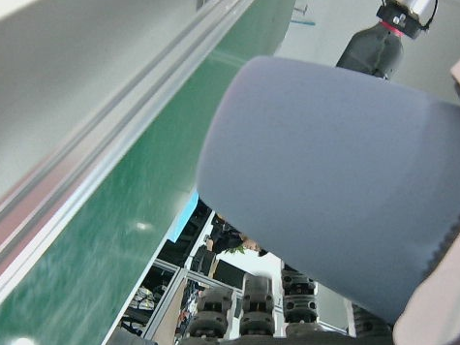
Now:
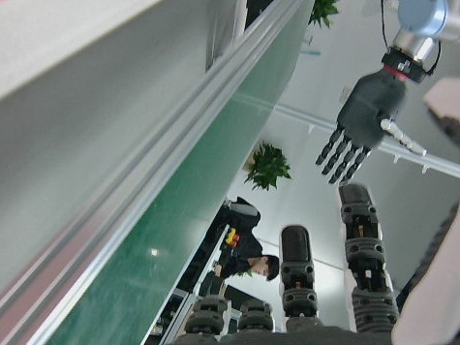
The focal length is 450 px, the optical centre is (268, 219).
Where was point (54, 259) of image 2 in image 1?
[20, 203]
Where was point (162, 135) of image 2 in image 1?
[139, 83]
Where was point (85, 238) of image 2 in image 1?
[54, 183]
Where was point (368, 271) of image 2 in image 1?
moved
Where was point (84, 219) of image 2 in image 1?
[54, 165]
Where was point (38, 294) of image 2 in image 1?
[2, 237]
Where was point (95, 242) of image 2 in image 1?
[65, 188]
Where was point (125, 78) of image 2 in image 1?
[105, 31]
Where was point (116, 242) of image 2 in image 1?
[88, 189]
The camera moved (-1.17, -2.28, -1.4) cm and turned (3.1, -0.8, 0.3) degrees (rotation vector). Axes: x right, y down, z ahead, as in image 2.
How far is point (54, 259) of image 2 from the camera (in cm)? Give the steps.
In image 1: (20, 203)
Lens distortion: small
Corrected for the turn = (20, 203) rotated by (-3.1, 0.8, -0.3) degrees = (28, 229)
Disparity in y = 229 - 259 = -30 px
Pixels from centre = 229 - 219 = 10 px
Depth = (focal length * move down - pixels from centre * move ahead) / disparity = (450 * (-2.28) - 10 * (-1.4)) / (-30) = (-1026 - (-14)) / (-30) = -1012 / (-30) = 33.7 cm
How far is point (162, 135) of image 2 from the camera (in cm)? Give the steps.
In image 1: (139, 83)
Lens distortion: small
Corrected for the turn = (139, 83) rotated by (-3.1, 0.8, -0.3) degrees = (147, 110)
Disparity in y = 110 - 135 = -25 px
Pixels from centre = 110 - 219 = -109 px
Depth = (focal length * move down - pixels from centre * move ahead) / disparity = (450 * (-2.28) - (-109) * (-1.4)) / (-25) = (-1026 - 152.6) / (-25) = -1178.6 / (-25) = 47.1 cm
